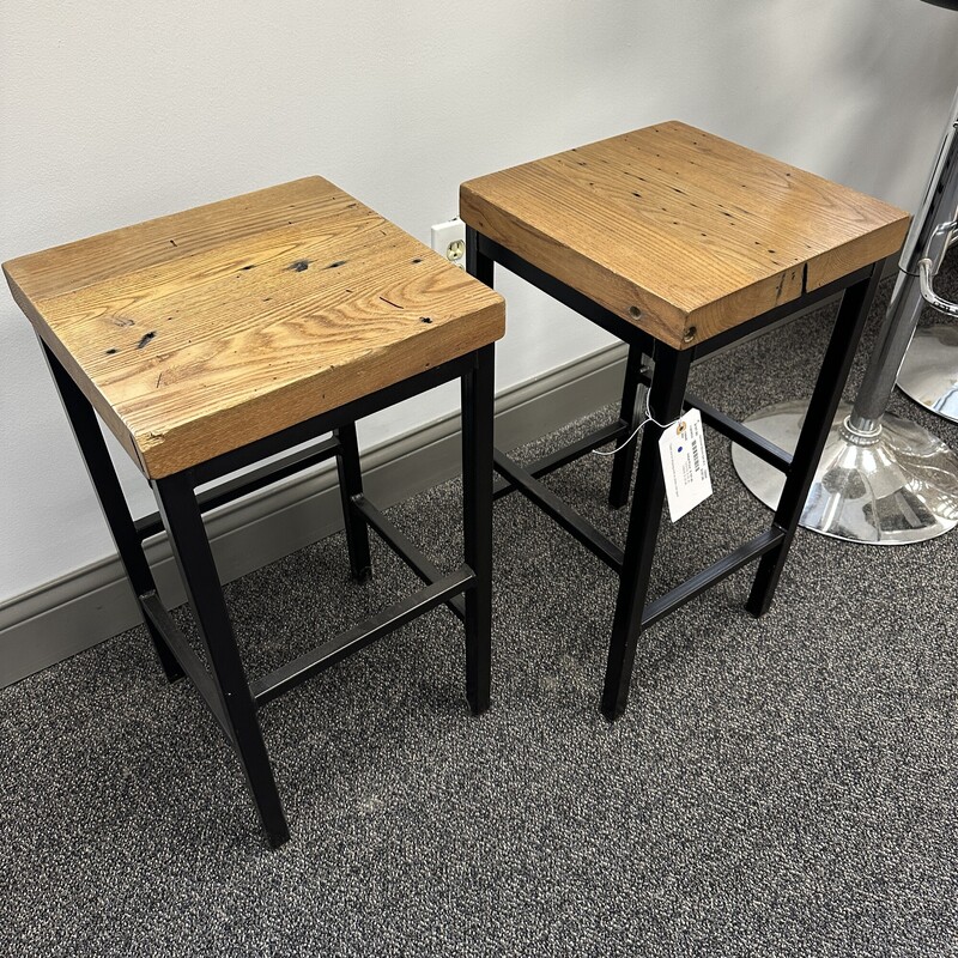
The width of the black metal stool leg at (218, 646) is 0.03 meters.
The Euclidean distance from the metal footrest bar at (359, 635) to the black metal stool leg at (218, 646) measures 0.19 meters.
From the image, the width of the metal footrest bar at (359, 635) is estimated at 0.02 meters.
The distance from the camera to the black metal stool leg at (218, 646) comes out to 1.32 meters.
